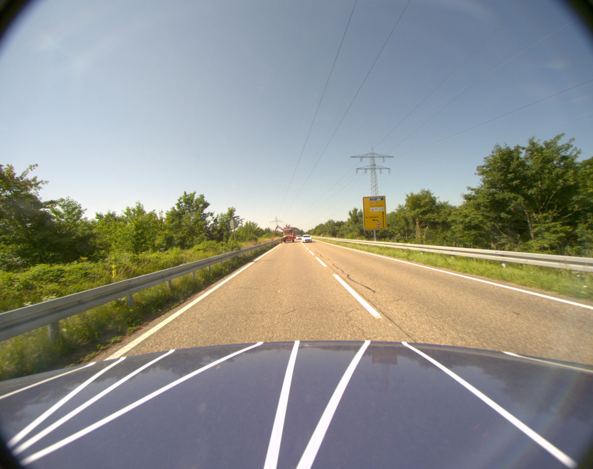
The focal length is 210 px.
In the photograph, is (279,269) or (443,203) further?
(443,203)

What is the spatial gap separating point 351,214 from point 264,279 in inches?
1713

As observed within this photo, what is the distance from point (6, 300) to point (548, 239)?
66.7ft

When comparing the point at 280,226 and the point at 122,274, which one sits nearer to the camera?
the point at 122,274

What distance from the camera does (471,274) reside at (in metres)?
6.71

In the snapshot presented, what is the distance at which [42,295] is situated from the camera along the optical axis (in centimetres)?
560

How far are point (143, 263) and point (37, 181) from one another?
534 centimetres

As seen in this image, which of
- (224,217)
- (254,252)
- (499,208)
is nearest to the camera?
(499,208)

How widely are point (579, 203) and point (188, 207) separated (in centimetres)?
4218

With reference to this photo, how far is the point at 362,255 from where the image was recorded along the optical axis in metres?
14.4

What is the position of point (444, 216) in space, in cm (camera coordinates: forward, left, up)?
(2397, -1687, 238)

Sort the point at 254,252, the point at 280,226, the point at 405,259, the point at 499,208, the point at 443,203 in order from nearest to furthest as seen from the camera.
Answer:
1. the point at 405,259
2. the point at 499,208
3. the point at 254,252
4. the point at 443,203
5. the point at 280,226

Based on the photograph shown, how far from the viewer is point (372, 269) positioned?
9.16 meters

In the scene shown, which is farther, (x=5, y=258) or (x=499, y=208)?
(x=499, y=208)

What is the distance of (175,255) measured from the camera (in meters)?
13.8

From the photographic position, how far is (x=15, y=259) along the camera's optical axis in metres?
8.12

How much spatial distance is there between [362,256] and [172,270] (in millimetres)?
11410

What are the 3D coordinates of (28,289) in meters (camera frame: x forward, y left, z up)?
(5.63, 7.29, -1.43)

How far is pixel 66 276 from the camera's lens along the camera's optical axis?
22.3 feet

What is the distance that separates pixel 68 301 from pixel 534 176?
20.1 m

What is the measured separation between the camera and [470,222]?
47.3ft

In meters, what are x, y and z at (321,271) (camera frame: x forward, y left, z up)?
(9.33, -1.06, -1.53)

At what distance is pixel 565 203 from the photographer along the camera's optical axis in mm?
12423
